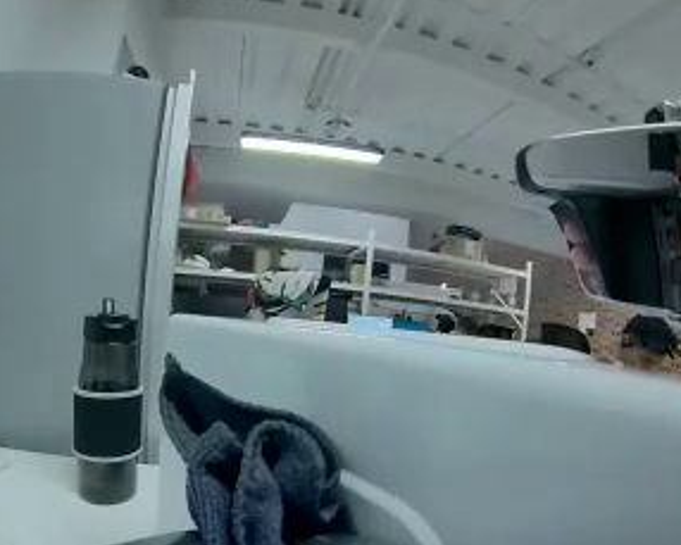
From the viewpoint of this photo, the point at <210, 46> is 235 cm away.
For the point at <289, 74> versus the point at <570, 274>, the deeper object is the point at <570, 274>.
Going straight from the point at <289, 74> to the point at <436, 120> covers 134 cm.
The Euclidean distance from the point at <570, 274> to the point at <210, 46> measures 538 cm.
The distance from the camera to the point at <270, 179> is 379 cm.
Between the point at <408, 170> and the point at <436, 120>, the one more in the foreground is the point at <436, 120>.
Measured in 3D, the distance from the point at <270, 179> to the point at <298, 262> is 93 cm.
